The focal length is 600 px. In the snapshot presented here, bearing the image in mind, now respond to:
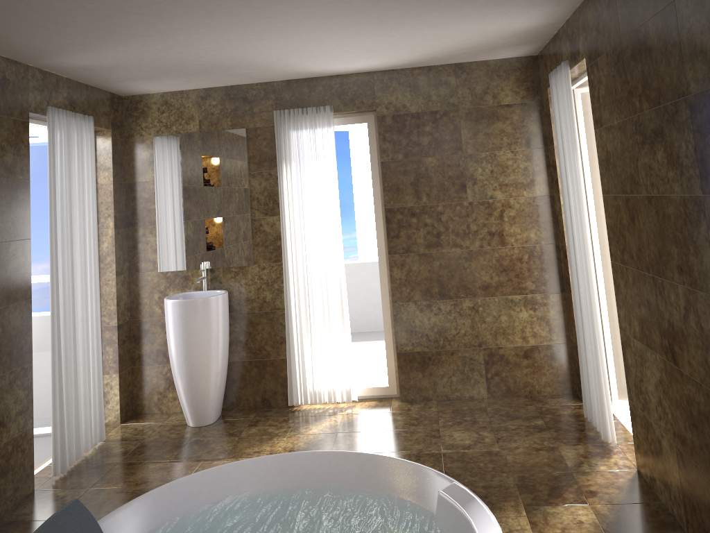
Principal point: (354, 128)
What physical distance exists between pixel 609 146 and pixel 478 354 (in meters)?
2.08

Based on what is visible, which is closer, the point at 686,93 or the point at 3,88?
the point at 686,93

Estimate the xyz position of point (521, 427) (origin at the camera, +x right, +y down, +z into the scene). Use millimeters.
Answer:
(1053, 1889, 3785)

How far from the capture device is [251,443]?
3.87m

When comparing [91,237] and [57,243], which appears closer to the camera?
[57,243]

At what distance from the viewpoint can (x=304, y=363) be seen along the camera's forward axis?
448cm

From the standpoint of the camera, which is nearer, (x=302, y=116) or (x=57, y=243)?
(x=57, y=243)

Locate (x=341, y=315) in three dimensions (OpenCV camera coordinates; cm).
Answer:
(-10, 140, 449)

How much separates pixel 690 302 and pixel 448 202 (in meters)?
2.33

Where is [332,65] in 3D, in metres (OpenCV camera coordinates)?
(-0.17, -0.46, 4.42)

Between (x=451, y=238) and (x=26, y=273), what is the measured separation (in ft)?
9.31

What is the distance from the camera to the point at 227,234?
470 centimetres

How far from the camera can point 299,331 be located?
4.52m

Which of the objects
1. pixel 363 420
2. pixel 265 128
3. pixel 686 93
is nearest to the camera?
pixel 686 93

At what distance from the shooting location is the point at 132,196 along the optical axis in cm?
482

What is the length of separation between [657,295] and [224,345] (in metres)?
2.97

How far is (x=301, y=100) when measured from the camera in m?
4.76

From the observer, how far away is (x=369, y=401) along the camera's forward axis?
450 cm

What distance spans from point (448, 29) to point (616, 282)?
172cm

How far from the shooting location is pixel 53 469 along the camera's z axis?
11.7 feet

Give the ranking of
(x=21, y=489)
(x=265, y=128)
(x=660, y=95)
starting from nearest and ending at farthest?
(x=660, y=95), (x=21, y=489), (x=265, y=128)

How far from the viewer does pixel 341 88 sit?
187 inches

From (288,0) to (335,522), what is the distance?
242 cm
